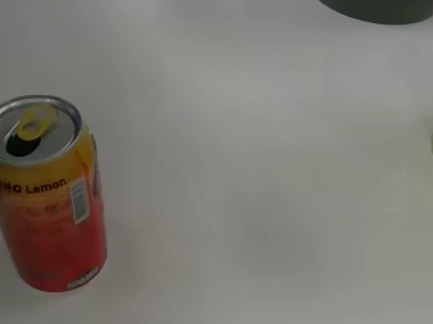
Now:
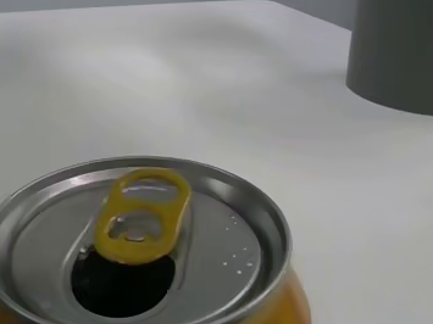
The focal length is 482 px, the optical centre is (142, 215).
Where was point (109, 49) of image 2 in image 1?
out of view
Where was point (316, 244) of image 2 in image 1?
[214, 117]
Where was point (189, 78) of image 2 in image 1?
out of view
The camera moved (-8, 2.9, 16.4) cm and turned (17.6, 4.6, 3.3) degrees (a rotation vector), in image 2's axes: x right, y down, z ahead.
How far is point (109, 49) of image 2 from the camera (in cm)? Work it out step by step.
In image 1: out of view, so can't triangulate
Depth ≈ 69.1 cm
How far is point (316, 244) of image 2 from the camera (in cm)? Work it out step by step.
In image 1: (214, 117)
Lens distortion: small
With the camera's turn undone = (214, 117) rotated by (-17.6, -4.6, -3.3) degrees = (172, 264)
Disparity in x = 172 - 316 = -144 px
Pixels from centre = 172 - 142 = 30 px
Depth = (focal length * move right - pixels from centre * move ahead) / disparity = (482 * (-8) - 30 * 16.4) / (-144) = (-3856 - 492) / (-144) = -4348 / (-144) = 30.2 cm
